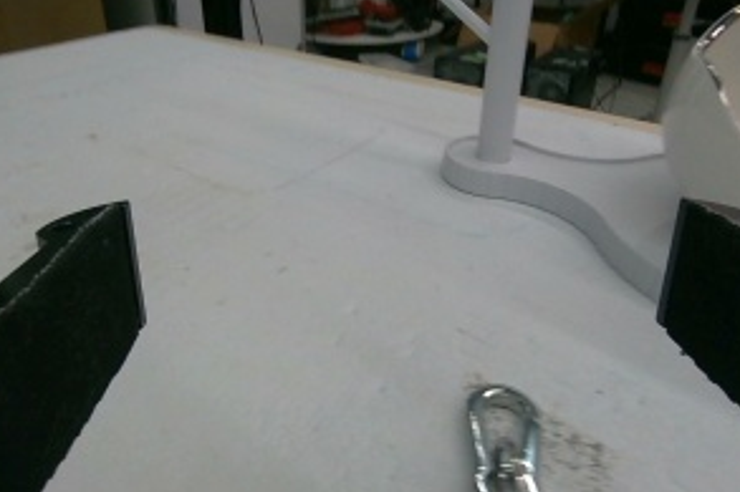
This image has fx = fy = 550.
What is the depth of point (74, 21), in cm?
204.4
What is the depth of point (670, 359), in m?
0.20
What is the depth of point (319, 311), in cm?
22.8
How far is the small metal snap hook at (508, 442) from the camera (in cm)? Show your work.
True size ≈ 2.0 cm
Endpoints: (473, 442), (539, 442)
Size in the image = 539 - 473 = 66 px
Distance from the camera = focal length × true size / size in the image = 550 × 2.0 / 66 = 16.7 cm
